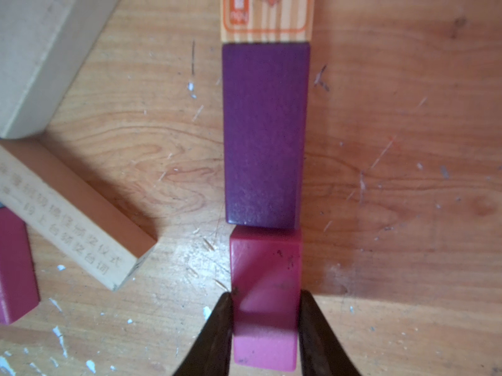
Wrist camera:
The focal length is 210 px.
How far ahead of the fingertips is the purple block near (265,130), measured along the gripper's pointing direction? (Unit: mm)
Along the gripper's pointing direction, the purple block near (265,130) lies ahead of the fingertips by 11 mm.

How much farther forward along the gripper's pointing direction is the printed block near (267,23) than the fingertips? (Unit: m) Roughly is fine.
To be level with the printed block near (267,23), the gripper must still advance 0.02 m.

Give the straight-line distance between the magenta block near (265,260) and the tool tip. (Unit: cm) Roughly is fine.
The Euclidean distance from the gripper fingertips to the magenta block near (265,260) is 3 cm.

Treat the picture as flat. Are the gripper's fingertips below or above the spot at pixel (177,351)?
In the picture, the gripper's fingertips are above the spot at pixel (177,351).

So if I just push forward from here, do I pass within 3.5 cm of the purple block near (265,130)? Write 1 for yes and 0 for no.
0

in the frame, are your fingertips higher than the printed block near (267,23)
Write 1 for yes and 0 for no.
0.

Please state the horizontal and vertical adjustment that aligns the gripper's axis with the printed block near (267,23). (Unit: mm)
Aligning the claw with the printed block near (267,23) in the gripper's own frame takes 1 mm to the left and 100 mm up.

